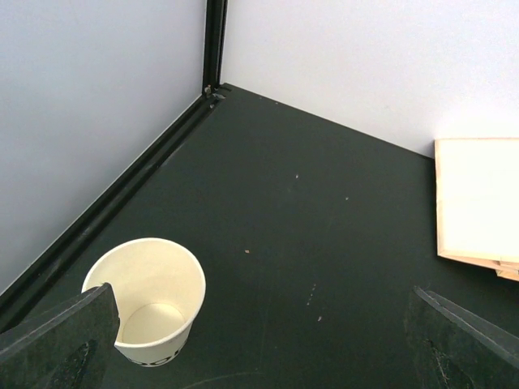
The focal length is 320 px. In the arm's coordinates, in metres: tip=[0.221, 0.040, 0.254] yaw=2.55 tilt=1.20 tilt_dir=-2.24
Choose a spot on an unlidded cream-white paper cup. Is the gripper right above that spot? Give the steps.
Unlidded cream-white paper cup: at (147, 298)
Where the gripper would land: below the picture
Gap right in the picture ≈ -0.071 m
Gap up in the picture ≈ 0.099 m
Picture right, in the arm's axes = (cos(yaw), sin(yaw)) = (cos(2.55), sin(2.55)) = (-0.830, 0.558)
Picture up, in the arm's axes = (-sin(yaw), cos(yaw)) = (-0.558, -0.830)
Move = gap right × picture right + gap up × picture up = -0.071 × (-0.830, 0.558) + 0.099 × (-0.558, -0.830) = (0.004, -0.122) m
Target = tip + move = (0.221, 0.040) + (0.004, -0.122) = (0.225, -0.082) m
Length of the move = √(0.004² + (-0.122)²) = 0.122 m
Lined up (within 0.02 m)? 0.122 ≥ 0.02, so no
